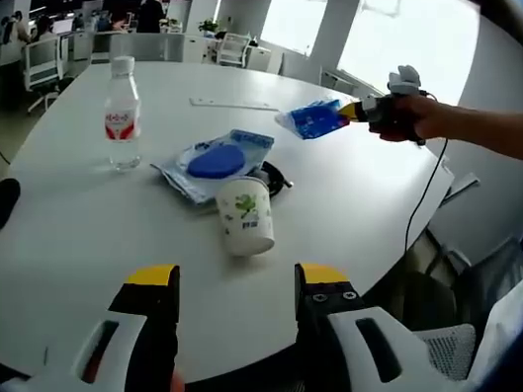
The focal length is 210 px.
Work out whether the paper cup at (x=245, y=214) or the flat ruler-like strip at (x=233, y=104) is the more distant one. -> That's the flat ruler-like strip.
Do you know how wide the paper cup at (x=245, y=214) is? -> I'd put it at 2.3 inches.
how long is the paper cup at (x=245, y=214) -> It measures roughly 3.6 inches.
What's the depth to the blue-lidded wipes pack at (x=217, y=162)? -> It's about 13.3 inches away.
